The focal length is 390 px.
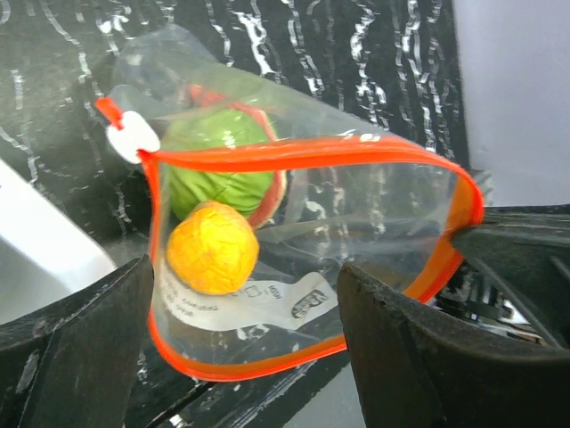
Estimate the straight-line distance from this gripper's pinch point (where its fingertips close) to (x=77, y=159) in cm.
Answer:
21.4

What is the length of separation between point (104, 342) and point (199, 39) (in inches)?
12.55

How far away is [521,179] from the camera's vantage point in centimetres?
71.2

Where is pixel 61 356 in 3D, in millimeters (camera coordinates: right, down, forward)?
(-45, 29, 73)

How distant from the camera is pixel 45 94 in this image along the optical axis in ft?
0.884

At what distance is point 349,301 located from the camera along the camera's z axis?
0.417ft

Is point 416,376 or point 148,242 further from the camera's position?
point 148,242

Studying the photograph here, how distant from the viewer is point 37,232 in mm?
154

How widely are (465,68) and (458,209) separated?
0.597m

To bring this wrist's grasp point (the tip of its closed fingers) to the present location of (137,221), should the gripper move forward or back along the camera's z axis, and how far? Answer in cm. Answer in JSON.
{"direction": "forward", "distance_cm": 17.9}

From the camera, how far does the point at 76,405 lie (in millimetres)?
80

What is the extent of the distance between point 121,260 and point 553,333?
296 millimetres

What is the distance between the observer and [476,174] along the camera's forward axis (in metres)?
0.741

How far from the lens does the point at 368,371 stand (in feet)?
0.354

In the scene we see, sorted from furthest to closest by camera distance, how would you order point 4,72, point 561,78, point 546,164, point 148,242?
point 546,164
point 561,78
point 148,242
point 4,72

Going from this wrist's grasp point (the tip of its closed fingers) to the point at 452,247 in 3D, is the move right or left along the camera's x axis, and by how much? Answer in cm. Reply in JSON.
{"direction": "right", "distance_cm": 8.8}

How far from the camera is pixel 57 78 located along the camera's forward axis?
27.3 centimetres

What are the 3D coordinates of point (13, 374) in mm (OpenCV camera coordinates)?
(-44, 26, 58)

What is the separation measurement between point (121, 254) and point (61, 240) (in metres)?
0.167

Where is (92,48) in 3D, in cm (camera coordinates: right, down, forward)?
(-15.1, -12.9, 28.7)

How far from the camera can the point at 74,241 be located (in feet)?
0.539

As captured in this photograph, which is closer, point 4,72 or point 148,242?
point 4,72

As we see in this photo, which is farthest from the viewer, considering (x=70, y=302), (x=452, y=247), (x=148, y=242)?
(x=148, y=242)

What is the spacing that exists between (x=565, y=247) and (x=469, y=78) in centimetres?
60.0

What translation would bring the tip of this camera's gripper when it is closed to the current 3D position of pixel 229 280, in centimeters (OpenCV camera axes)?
(-1.8, 2.1, 8.8)

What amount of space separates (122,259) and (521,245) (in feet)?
0.937

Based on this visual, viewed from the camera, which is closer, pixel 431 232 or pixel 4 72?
pixel 431 232
